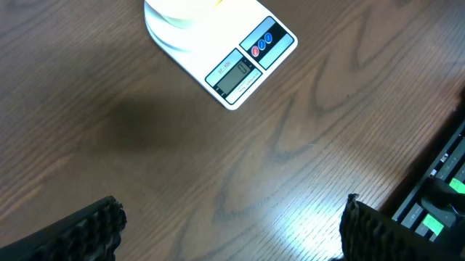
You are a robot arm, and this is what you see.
The side offset from the fingertips to the scale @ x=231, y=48 works out to 0.5 cm left.
The gripper-frame vertical offset from the gripper line to the scale comes out to 2.9 cm up.
